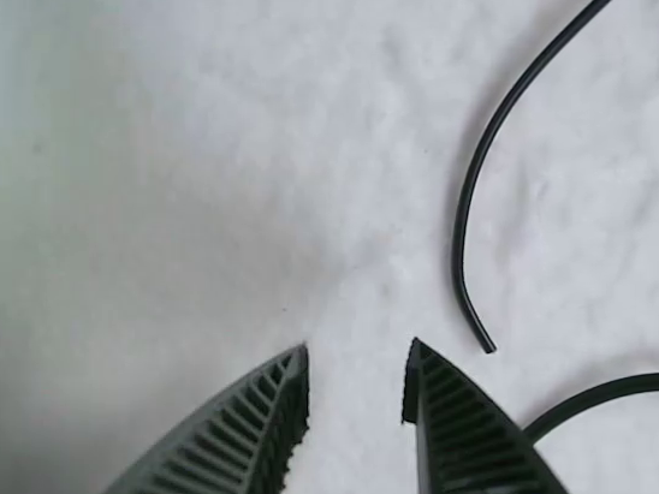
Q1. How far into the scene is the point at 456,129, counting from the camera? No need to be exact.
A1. Approximately 154 millimetres

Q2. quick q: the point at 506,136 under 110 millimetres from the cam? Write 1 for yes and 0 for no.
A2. 0

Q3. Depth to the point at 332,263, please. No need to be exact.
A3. Approximately 159 millimetres

